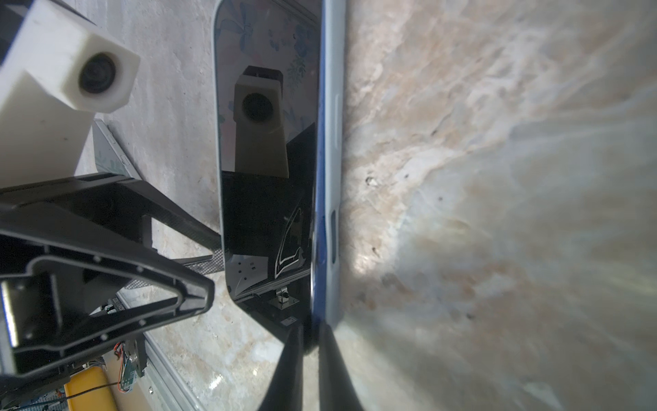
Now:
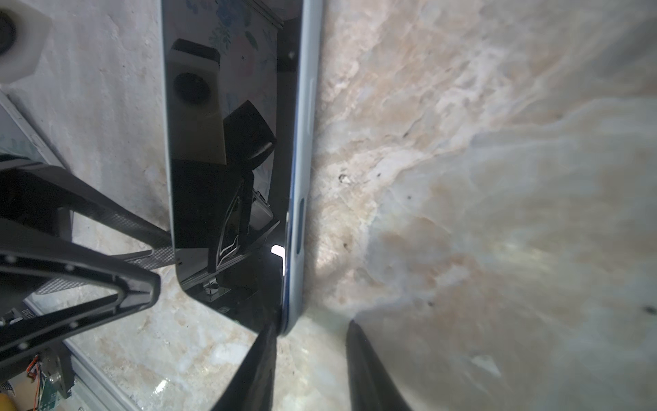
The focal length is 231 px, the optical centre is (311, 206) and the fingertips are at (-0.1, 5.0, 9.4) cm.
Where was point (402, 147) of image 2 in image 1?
[431, 146]
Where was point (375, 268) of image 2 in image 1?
[406, 273]
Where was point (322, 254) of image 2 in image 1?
[351, 258]
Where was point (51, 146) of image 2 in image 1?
[134, 163]
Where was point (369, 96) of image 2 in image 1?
[394, 97]
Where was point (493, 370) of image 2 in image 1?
[552, 402]
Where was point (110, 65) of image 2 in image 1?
[174, 94]
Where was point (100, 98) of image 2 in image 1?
[167, 121]
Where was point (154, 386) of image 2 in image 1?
[205, 375]
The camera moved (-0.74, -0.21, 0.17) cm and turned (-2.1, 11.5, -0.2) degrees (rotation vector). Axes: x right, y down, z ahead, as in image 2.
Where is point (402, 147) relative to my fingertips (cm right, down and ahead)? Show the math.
In image 1: (431, 146)
Lens distortion: small
Without the rotation = (431, 146) rotated by (2.1, -11.5, 0.2) degrees = (378, 142)
Disparity in x = 378 − 402 = -24 px
Pixels from centre = 378 − 311 = 67 px
Depth = (focal length × move right − pixels from centre × move ahead) / disparity = (231 × (-0.74) − 67 × 0.17) / (-24) = (-170.94 − 11.39) / (-24) = -182.33 / (-24) = 7.6 cm
Right of the camera = (x − centre x) × depth / focal length = (402 − 311) × 7.6 / 231 = 3.0 cm
Down from the camera = (y − centre y) × depth / focal length = (147 − 206) × 7.6 / 231 = -1.9 cm
From the fingertips = (right, down, depth) − fingertips = (3.0, -1.9, 7.6) − (-0.1, 5.0, 9.4) = (3.1, -6.9, -1.8) cm
If I closed now, would that point be between the fingertips? no
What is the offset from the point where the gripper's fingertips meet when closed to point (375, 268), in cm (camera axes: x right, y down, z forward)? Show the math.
In image 1: (406, 273)
Lens distortion: small
Without the rotation = (406, 273) rotated by (2.1, -11.5, 0.2) degrees = (354, 261)
Disparity in x = 354 − 375 = -21 px
Pixels from centre = 354 − 311 = 43 px
Depth = (focal length × move right − pixels from centre × move ahead) / disparity = (231 × (-0.74) − 43 × 0.17) / (-21) = (-170.94 − 7.31) / (-21) = -178.25 / (-21) = 8.5 cm
Right of the camera ≈ 2.4 cm
Down from the camera ≈ 2.1 cm
From the fingertips = (right, down, depth) − fingertips = (2.4, 2.1, 8.5) − (-0.1, 5.0, 9.4) = (2.5, -2.9, -0.9) cm
If I closed now, would that point be between the fingertips? no
